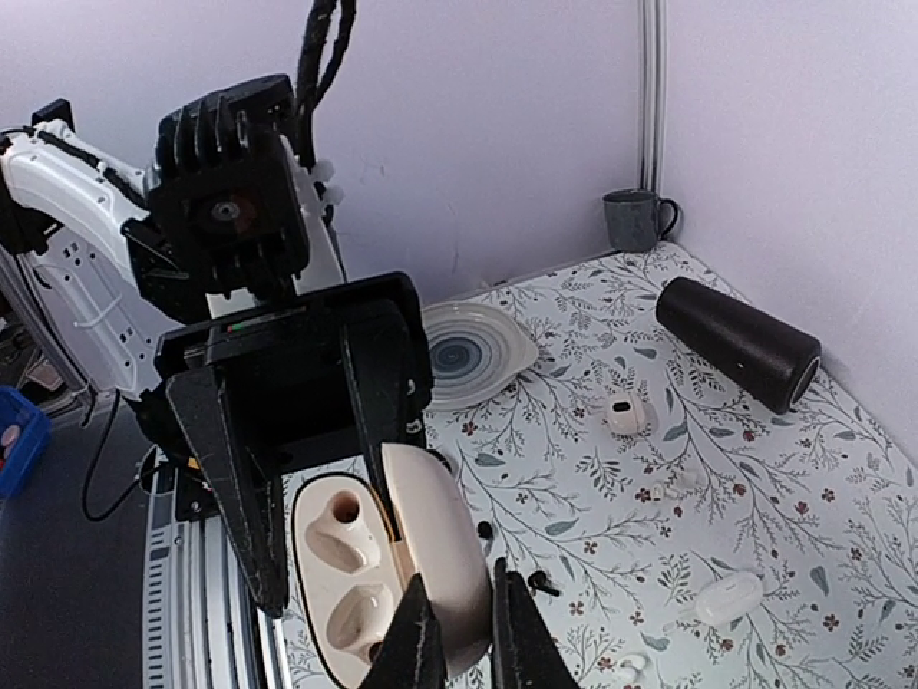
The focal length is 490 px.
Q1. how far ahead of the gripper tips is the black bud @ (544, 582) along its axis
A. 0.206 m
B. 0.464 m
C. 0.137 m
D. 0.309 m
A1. A. 0.206 m

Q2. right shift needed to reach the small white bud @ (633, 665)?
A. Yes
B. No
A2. A. Yes

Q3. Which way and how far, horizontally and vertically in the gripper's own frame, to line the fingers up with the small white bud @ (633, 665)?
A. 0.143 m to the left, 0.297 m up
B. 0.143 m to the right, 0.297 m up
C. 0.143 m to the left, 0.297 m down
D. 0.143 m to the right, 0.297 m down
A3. D. 0.143 m to the right, 0.297 m down

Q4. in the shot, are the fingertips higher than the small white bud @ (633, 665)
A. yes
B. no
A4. A. yes

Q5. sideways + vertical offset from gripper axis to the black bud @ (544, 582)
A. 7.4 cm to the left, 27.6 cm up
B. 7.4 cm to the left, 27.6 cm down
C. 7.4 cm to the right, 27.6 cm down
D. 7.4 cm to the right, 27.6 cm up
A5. C. 7.4 cm to the right, 27.6 cm down

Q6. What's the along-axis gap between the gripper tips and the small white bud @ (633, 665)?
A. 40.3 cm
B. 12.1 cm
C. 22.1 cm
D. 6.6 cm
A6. B. 12.1 cm

